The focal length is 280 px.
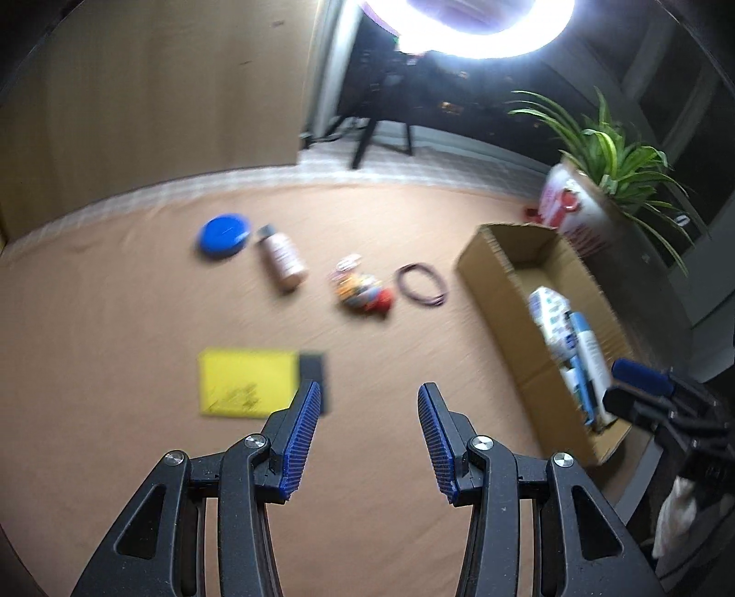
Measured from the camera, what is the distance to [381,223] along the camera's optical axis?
12.41 inches

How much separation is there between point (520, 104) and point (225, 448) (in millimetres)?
828

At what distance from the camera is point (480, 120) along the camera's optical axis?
0.511m

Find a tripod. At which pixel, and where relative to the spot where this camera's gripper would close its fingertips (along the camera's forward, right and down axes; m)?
(365,144), offset (0.224, -0.006, -0.277)

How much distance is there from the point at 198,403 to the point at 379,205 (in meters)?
0.292

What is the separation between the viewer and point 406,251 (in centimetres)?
30.1

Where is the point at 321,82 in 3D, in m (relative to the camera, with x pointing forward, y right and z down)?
(0.325, -0.074, -0.356)

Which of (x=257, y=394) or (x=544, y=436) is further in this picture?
(x=544, y=436)

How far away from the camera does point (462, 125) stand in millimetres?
517

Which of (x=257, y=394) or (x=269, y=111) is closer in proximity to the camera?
(x=257, y=394)

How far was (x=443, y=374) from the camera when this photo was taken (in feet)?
0.768

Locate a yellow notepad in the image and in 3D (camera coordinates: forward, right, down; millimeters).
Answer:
(248, 383), at (189, -89, 51)

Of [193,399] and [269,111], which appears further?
[269,111]

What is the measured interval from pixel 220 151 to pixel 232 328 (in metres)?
0.252

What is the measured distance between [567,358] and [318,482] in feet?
0.905

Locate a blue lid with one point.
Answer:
(223,234)

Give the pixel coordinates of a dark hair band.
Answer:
(421,285)

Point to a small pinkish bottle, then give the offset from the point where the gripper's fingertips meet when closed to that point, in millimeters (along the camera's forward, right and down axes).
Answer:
(282,256), offset (105, -75, -84)

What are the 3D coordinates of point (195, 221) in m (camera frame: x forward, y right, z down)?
(0.254, -0.189, -0.100)

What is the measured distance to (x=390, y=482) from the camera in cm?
17.7

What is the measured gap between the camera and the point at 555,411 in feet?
0.642

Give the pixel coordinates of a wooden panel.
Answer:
(152, 101)

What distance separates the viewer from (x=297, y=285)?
244mm
